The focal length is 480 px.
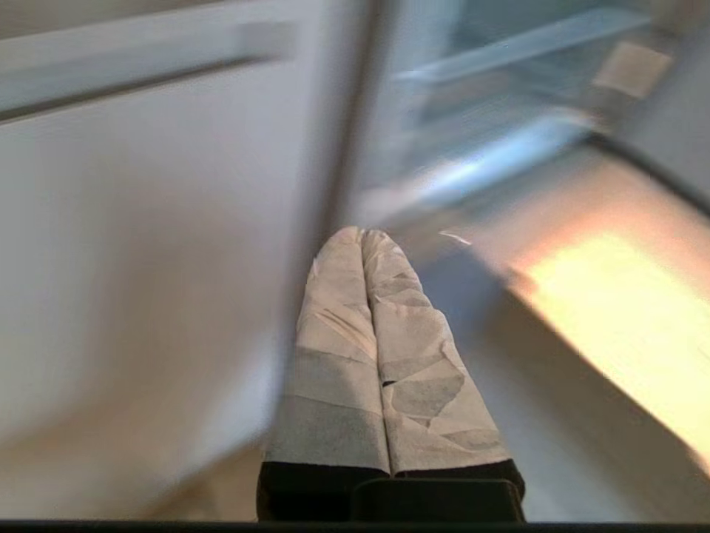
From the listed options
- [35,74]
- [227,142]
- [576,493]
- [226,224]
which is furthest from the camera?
[576,493]

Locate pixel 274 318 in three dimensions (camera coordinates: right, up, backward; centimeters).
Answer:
(-12.7, -8.0, -73.8)

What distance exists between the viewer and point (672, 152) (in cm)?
80.8

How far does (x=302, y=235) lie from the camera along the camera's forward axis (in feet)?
2.01

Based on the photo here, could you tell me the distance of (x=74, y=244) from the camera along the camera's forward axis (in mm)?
371

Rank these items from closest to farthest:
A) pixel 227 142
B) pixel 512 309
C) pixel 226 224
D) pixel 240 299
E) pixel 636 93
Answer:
pixel 227 142 < pixel 226 224 < pixel 240 299 < pixel 636 93 < pixel 512 309

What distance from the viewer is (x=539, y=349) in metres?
1.61

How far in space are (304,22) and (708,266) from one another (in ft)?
7.24

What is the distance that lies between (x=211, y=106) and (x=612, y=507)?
1.50m

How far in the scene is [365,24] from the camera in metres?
0.41

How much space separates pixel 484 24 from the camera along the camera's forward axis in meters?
0.52

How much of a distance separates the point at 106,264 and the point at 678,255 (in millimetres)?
2210

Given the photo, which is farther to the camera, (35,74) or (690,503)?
(690,503)

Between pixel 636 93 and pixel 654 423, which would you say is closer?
pixel 636 93

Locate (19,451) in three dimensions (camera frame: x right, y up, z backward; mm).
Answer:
(-390, -215, -527)

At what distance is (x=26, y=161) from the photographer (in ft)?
0.97

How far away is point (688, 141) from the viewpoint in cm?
78.4

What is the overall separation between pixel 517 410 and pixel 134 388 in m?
1.18

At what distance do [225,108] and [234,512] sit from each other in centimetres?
103.5

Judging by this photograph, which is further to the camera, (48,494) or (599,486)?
(599,486)

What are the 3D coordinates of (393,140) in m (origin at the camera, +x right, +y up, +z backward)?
(0.044, 0.152, -0.586)

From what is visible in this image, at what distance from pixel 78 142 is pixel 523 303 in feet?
5.28

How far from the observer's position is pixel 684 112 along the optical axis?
77.1 cm
